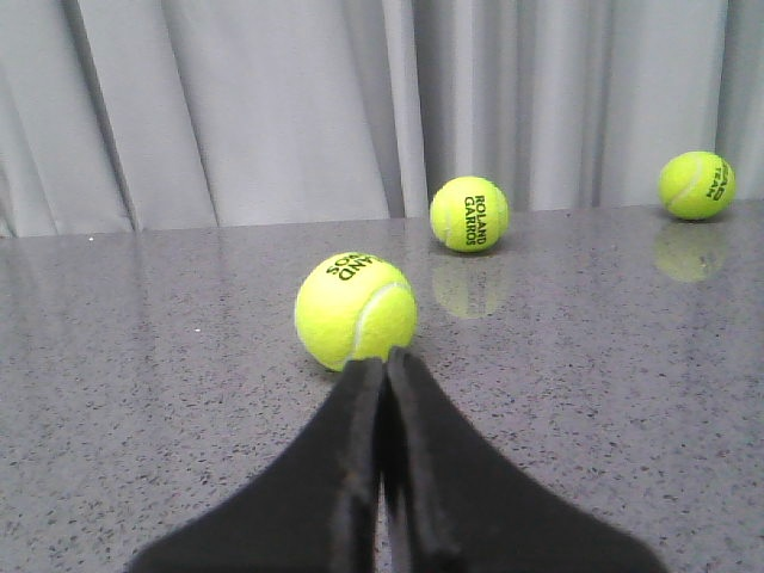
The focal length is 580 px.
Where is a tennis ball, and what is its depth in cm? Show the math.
Position in the image: (353, 305)
Opposite edges: (295, 322), (412, 293)
Span in the image = √((412 − 295)² + (322 − 293)²) = 121 px
True span ≈ 6.6 cm
Depth = focal length × true span / span in the image = 580 × 6.6 / 121 = 31.6 cm
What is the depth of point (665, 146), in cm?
62.9
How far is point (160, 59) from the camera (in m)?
0.60
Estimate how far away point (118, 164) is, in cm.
66.0
